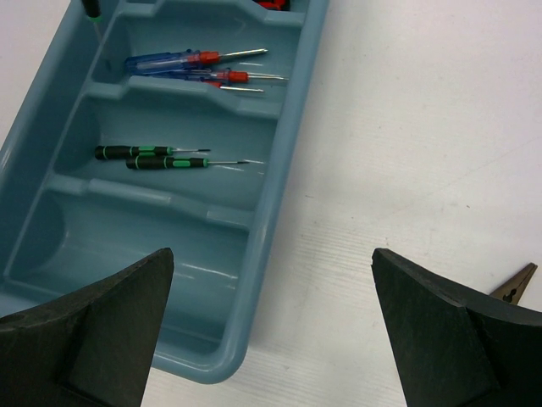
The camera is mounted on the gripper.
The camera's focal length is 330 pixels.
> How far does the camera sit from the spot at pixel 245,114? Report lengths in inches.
~13.8 in.
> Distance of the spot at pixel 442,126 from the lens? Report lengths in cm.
~36.6 cm.
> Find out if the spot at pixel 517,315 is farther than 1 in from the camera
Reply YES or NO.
YES.
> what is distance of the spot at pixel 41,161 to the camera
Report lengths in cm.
~35.9 cm.
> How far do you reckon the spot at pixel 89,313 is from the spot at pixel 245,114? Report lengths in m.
~0.294 m.
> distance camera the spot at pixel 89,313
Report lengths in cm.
~8.3 cm.
